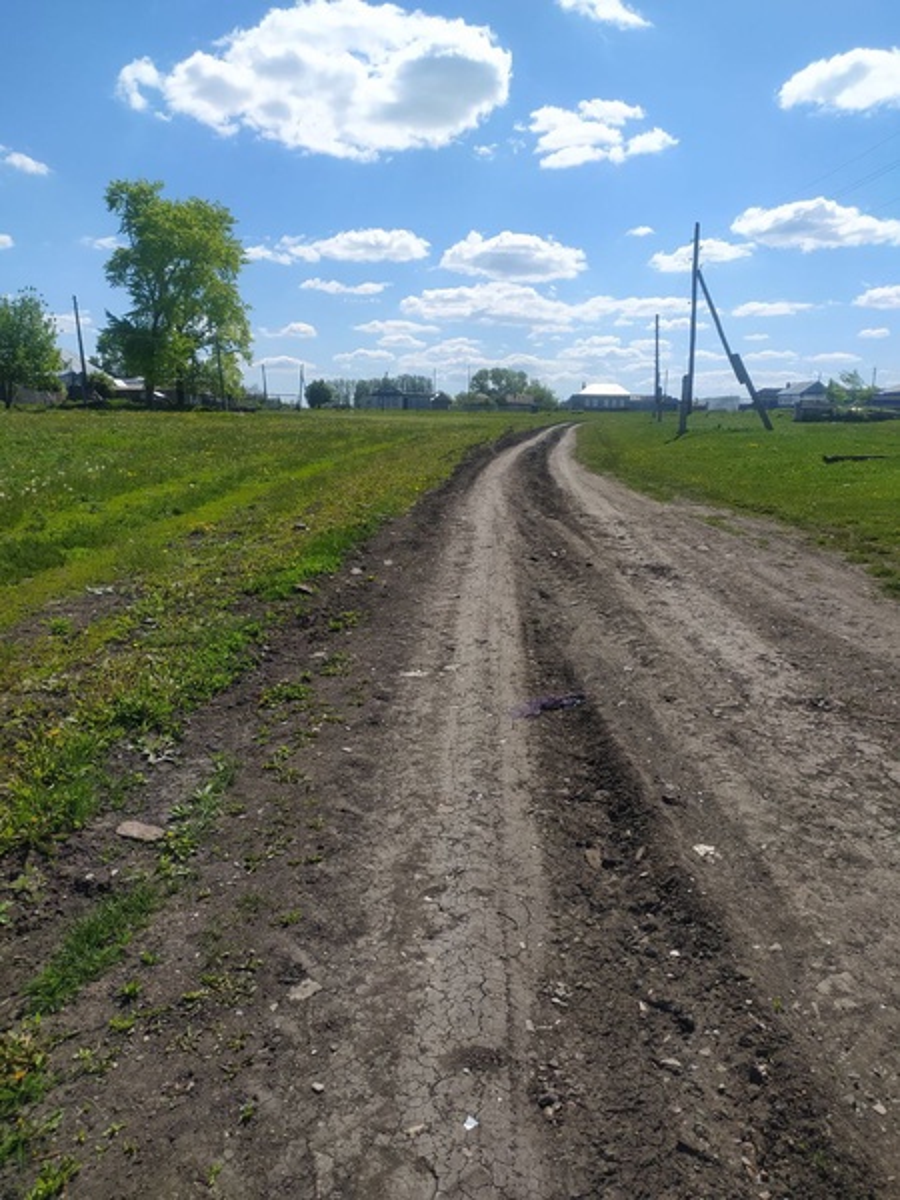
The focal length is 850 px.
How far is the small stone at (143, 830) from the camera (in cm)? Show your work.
Endpoints: (117, 826), (164, 838)
Actual size ~ 26.6 cm
Size in pixels = sqrt((164 - 117)**2 + (838 - 826)**2) = 49 px
Depth = focal length * actual size / size in pixels = 850 * 26.6 / 49 = 461.4 cm
